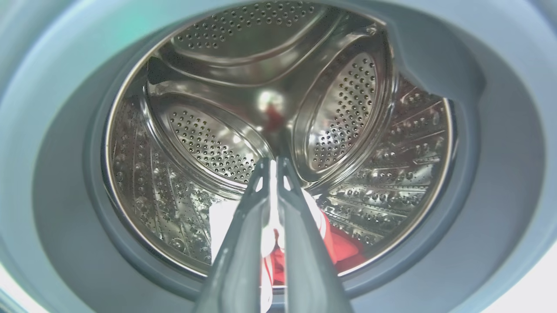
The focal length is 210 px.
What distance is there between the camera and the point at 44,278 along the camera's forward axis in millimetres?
131
